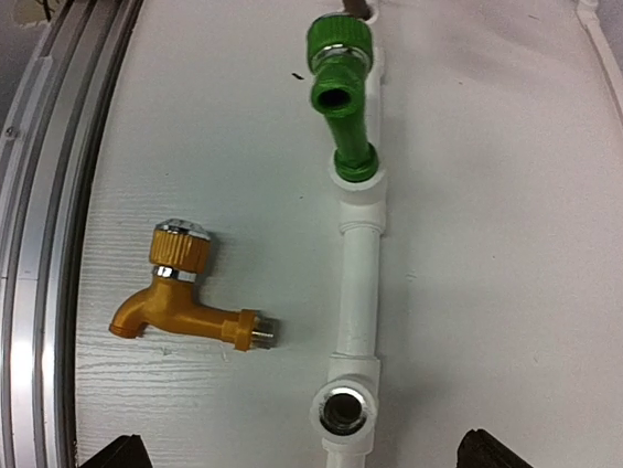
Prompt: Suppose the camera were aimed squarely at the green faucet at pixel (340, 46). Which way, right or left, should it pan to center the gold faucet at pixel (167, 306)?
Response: left

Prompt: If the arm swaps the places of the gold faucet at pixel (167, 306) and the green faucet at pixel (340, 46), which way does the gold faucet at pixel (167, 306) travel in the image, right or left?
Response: right

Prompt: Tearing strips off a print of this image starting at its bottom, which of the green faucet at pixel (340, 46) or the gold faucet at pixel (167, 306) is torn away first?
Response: the gold faucet

